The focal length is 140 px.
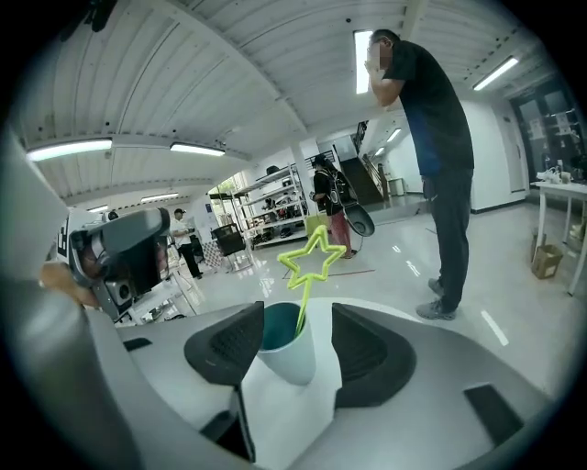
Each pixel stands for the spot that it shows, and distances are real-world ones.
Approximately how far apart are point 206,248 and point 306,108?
372.4cm

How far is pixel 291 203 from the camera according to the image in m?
3.492

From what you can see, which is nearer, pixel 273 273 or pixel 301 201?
pixel 273 273

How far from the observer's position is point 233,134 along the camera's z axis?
254.2cm

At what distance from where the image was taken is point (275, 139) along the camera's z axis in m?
3.347

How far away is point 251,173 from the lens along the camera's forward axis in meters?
6.507

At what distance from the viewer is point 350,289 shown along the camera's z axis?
135.4cm

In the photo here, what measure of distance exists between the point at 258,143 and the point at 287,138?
0.816 m

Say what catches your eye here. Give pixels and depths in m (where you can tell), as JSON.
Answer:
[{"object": "cup", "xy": [286, 351]}, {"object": "star", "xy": [315, 257], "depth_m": 2.517}]

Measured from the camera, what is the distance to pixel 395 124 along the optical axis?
10.439 feet

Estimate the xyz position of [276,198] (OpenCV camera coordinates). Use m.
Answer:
(-0.530, -1.029, 3.842)

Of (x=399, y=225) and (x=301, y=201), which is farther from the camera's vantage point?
(x=301, y=201)

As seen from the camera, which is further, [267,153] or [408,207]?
[267,153]

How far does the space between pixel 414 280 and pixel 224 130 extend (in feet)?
12.859

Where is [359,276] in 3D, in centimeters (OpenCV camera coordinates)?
(76.3, 49.3, 151.2)

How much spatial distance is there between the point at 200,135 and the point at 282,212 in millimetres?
2821

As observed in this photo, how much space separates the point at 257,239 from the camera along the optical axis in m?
4.156

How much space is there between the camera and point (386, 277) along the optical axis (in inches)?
52.29
